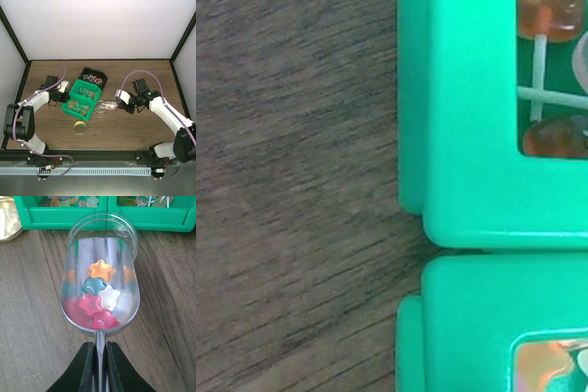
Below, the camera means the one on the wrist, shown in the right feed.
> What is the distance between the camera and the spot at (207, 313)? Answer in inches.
About 5.8 inches
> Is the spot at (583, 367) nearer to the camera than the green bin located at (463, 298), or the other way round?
The green bin located at (463, 298)
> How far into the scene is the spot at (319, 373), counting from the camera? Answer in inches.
About 5.9 inches
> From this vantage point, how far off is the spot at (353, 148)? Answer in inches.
About 6.2 inches
